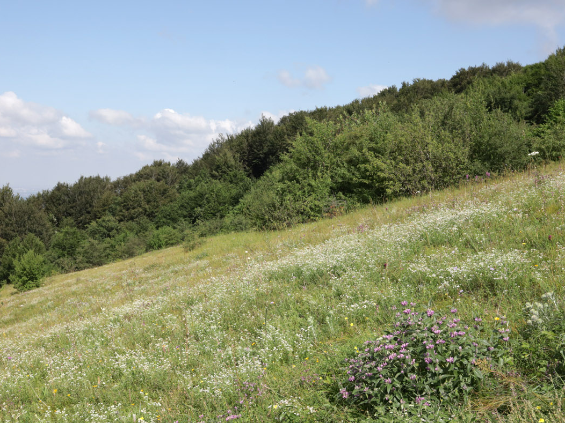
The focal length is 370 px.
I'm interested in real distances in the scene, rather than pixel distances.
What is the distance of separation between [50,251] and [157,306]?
49.0 meters

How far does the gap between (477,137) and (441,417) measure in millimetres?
16992

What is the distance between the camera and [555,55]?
135ft

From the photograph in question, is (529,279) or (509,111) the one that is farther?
(509,111)

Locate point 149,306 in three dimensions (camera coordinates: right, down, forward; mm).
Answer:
(-3309, 2372, 8989)

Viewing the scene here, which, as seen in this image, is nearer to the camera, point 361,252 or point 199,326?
point 199,326

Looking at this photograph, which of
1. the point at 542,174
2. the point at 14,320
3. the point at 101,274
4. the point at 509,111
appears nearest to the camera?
the point at 542,174

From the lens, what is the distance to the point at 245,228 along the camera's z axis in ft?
82.9

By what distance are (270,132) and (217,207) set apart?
1586cm

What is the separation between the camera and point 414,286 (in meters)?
5.76

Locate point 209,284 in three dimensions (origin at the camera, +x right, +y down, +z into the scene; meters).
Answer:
(-1.96, 1.93, 9.67)

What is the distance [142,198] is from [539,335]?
64953 millimetres

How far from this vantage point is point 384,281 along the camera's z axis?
243 inches

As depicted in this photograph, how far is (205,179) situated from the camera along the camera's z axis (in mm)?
56374

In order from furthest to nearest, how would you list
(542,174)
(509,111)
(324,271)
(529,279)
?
(509,111)
(542,174)
(324,271)
(529,279)

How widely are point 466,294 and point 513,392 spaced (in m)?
2.27

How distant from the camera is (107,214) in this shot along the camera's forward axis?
62.1 metres

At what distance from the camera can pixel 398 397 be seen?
316 cm

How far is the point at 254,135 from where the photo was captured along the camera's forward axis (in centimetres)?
5835

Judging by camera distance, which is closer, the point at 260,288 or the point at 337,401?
the point at 337,401

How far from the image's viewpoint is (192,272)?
1366cm

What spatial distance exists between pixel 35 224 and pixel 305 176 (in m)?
50.5

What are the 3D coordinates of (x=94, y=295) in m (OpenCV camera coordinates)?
(-8.19, 3.67, 15.68)
